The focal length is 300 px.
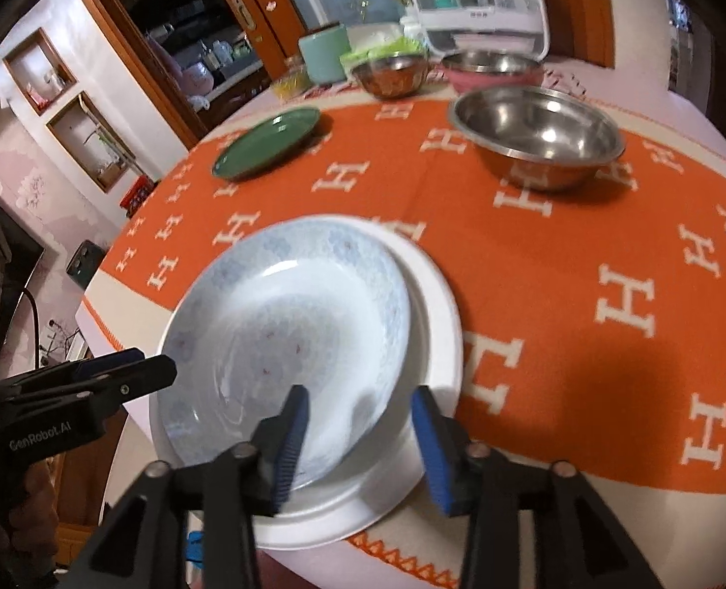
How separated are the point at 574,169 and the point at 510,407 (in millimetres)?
153

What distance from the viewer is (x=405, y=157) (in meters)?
0.269

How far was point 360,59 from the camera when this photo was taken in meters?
0.401

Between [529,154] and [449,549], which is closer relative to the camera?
[449,549]

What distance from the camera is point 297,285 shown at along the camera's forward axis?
20.6cm

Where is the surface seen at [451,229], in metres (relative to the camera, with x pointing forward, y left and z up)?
(0.202, -0.063, 0.046)

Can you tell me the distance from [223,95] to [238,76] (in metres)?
0.180

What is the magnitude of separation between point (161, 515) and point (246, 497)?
23mm

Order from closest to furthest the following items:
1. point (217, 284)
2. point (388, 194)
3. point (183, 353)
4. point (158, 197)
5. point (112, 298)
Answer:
point (183, 353) < point (217, 284) < point (388, 194) < point (112, 298) < point (158, 197)

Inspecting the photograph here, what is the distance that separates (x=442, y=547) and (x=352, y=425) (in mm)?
79

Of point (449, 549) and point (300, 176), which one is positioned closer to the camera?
point (449, 549)

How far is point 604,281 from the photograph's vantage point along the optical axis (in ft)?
0.477

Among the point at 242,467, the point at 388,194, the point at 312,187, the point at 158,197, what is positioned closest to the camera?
the point at 242,467

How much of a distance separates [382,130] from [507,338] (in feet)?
0.909

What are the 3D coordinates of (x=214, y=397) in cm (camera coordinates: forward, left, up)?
(17.8, 10.2, -6.9)

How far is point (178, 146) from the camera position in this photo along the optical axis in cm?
123.3

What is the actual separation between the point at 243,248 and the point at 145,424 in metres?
0.178

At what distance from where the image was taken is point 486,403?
0.445 ft

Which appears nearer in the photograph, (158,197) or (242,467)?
(242,467)

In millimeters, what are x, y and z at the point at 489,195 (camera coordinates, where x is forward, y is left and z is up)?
(211, -98, 78)

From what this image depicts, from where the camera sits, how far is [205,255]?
28.4cm

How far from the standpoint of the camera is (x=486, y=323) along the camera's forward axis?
15.9 centimetres

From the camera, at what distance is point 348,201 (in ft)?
0.833
